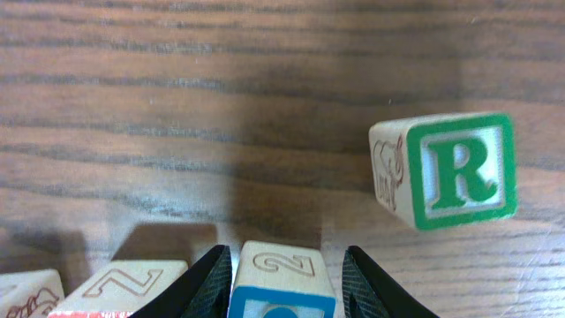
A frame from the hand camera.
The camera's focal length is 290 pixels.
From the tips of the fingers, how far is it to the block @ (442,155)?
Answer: 5.9 cm
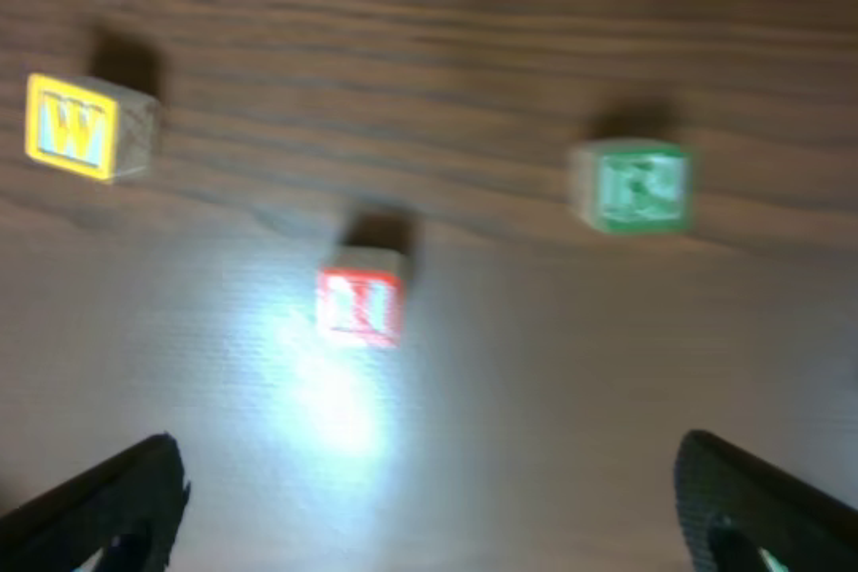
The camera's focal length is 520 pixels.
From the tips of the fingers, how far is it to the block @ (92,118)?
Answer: 16.9 cm
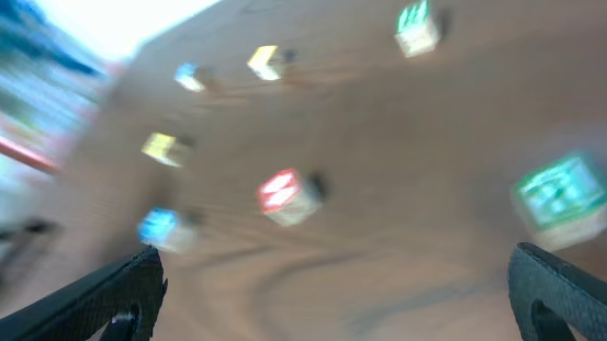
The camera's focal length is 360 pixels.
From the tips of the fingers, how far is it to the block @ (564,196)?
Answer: 13.7 cm
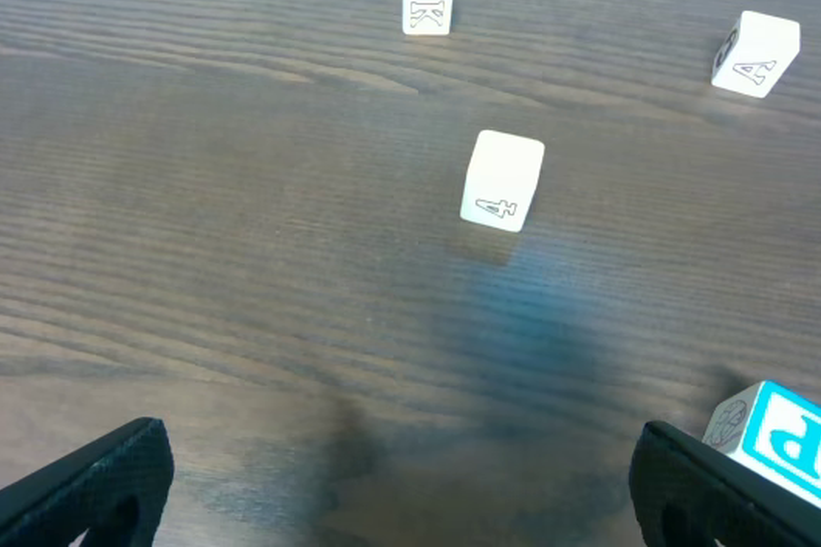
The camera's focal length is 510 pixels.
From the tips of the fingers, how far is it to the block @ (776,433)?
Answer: 13.6 cm
